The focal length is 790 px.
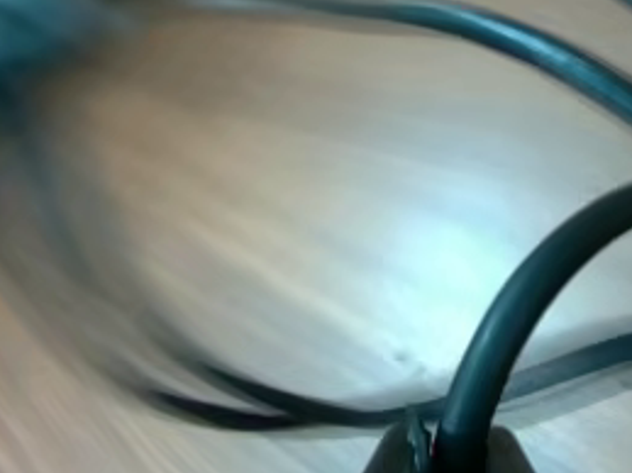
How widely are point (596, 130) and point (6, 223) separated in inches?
23.37

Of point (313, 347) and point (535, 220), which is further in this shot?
point (313, 347)

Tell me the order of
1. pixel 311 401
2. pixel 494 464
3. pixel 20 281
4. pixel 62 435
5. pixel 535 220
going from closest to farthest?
pixel 494 464 < pixel 535 220 < pixel 311 401 < pixel 62 435 < pixel 20 281

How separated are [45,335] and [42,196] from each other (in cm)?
16.8

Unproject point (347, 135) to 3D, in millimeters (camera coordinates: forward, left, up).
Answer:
(625, -27, 80)

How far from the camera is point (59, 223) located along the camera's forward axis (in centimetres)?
78.6

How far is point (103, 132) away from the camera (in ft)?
2.704

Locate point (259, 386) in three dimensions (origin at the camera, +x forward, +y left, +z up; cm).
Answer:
(55.3, 3.4, -9.9)

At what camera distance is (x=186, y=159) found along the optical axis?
0.726 meters

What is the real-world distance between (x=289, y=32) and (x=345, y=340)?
1.090ft

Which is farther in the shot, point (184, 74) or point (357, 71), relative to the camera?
point (184, 74)

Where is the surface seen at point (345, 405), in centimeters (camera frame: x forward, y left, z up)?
(50.6, -2.1, -10.5)

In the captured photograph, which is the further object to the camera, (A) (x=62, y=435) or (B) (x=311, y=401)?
(A) (x=62, y=435)

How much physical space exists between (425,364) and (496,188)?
0.125 metres

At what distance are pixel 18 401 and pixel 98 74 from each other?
36.7 cm

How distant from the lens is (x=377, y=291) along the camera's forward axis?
53.4cm

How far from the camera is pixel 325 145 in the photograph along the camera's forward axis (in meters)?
0.632

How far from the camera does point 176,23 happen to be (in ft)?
2.814

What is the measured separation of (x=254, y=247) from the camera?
62.0 centimetres

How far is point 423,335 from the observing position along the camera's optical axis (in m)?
0.496

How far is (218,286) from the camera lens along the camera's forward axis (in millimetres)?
621

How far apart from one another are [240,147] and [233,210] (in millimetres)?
67

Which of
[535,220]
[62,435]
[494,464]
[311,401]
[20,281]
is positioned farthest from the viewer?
[20,281]
